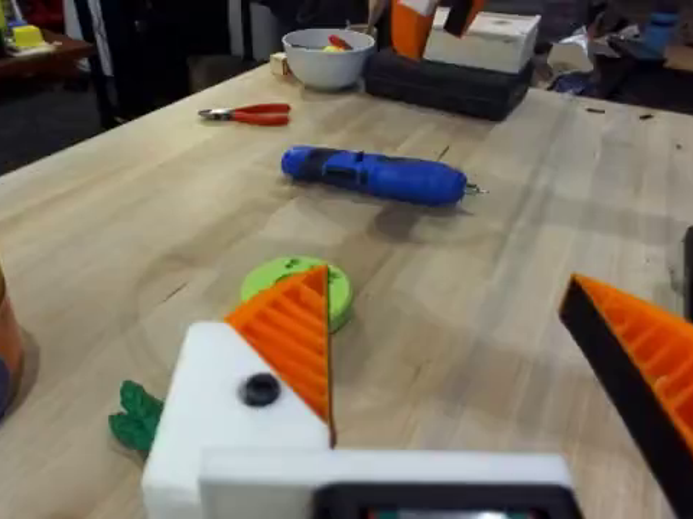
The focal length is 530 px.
Seen from the camera, the spot at pixel <152, 414> lies at a depth of 12 inches.
Between the spot at pixel <357, 378> and the spot at pixel <163, 459>, the one more in the foreground is the spot at pixel <163, 459>.
The depth of the spot at pixel <508, 408> is 14 inches.
The distance from the camera to the spot at pixel <74, 441> is 13 inches.
From the viewpoint of this photo, the spot at pixel <340, 353> is 15 inches away.
The spot at pixel <74, 441> and the spot at pixel <163, 459> are 10 inches apart.
